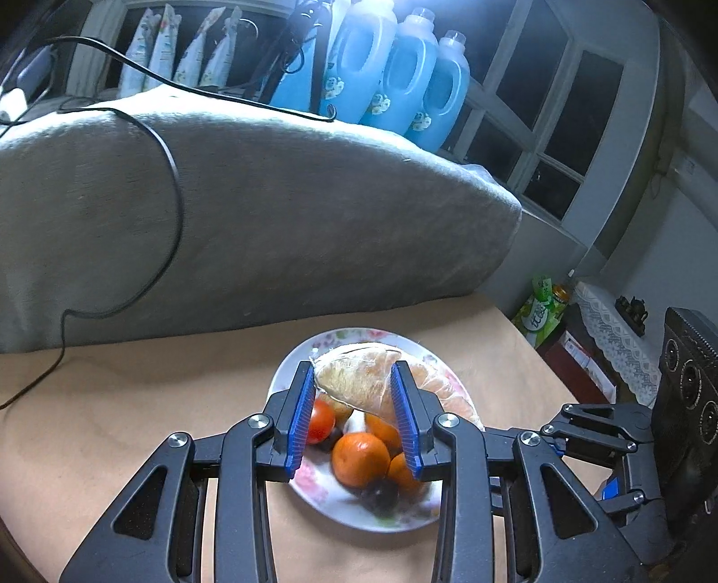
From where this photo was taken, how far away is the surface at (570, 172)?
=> 48.0 inches
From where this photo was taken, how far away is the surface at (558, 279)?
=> 30.1 inches
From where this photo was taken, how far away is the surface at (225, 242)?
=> 7.1 inches
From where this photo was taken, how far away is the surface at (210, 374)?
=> 7.8 inches
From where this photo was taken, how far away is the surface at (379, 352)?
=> 4.9 inches
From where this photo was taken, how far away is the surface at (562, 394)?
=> 12.1 inches
